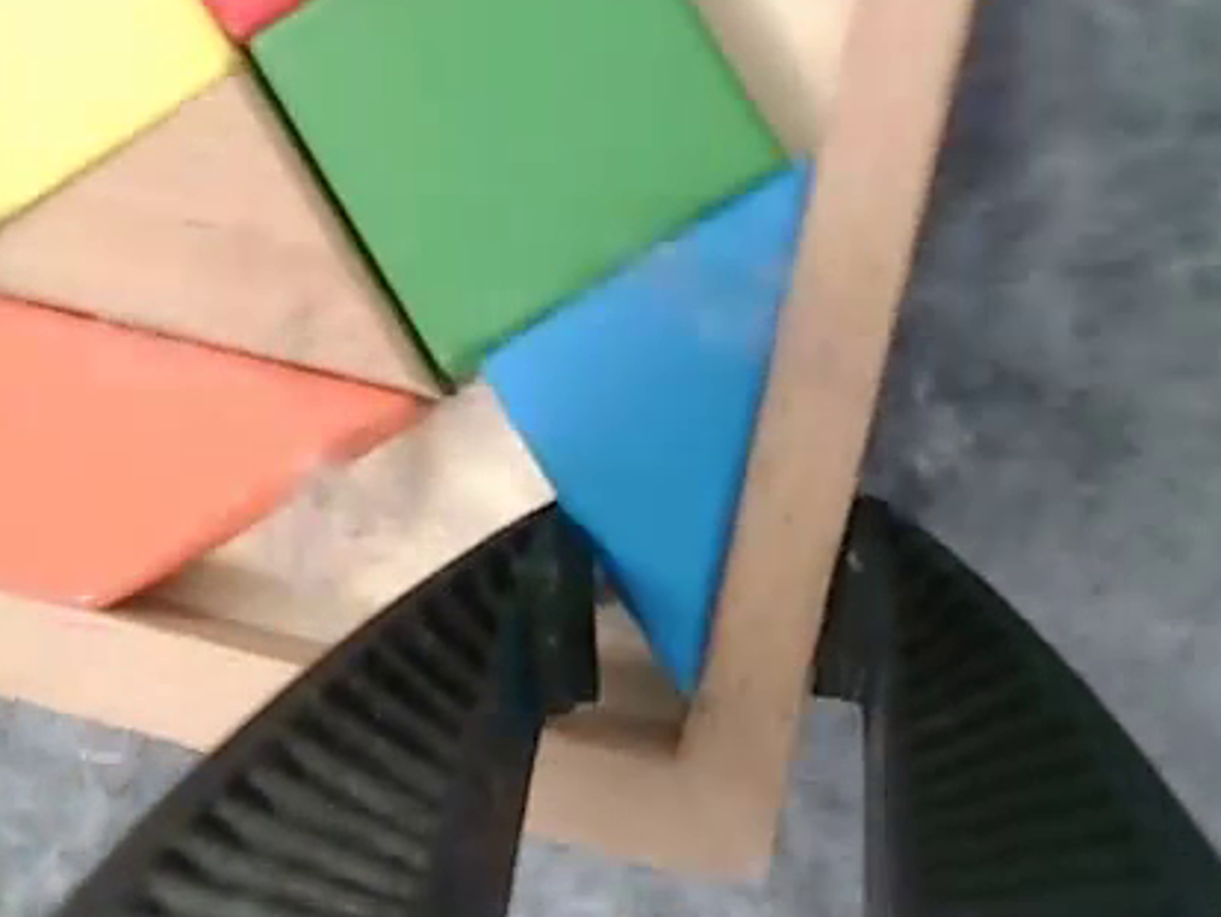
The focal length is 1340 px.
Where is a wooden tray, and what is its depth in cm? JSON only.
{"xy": [921, 104], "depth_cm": 12.8}
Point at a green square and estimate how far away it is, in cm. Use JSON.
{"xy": [517, 84], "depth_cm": 13.5}
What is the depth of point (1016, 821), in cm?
8.9
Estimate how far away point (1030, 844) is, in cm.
8.7
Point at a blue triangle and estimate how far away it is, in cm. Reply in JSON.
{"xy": [656, 402], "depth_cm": 13.6}
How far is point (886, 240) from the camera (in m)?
0.129
